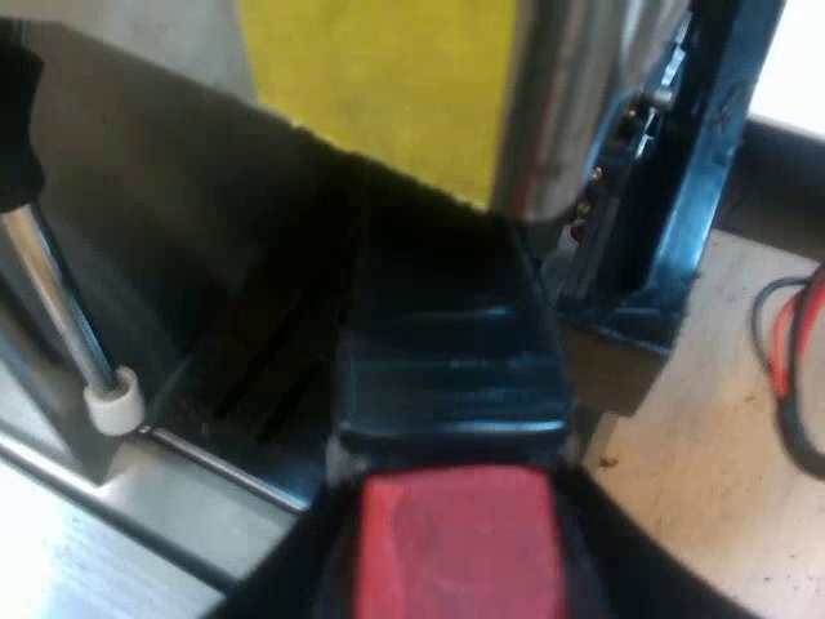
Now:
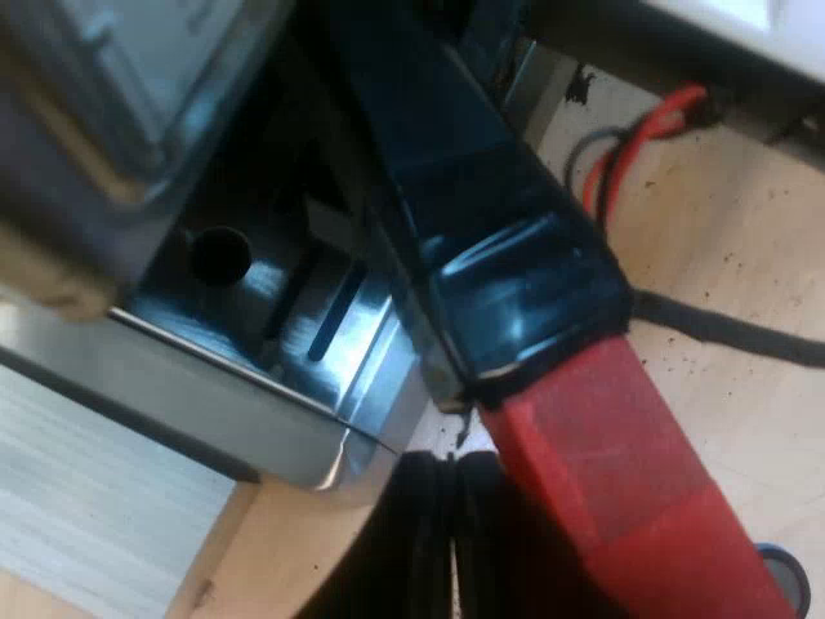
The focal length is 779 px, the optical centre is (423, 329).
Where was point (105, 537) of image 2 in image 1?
out of view
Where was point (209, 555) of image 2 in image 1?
out of view
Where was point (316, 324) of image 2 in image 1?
hidden
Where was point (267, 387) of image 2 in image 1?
hidden
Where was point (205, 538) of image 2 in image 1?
out of view
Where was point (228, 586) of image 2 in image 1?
out of view
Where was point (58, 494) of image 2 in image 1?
out of view
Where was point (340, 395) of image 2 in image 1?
hidden
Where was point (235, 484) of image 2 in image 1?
out of view
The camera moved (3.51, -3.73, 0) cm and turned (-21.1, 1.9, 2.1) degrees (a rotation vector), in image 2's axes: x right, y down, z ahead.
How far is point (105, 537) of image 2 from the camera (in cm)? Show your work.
Same point in image 1: out of view, so can't triangulate
Depth by eye ≈ 22.3 cm
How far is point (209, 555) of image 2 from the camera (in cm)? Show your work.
Same point in image 1: out of view, so can't triangulate
Depth by eye ≈ 24.6 cm
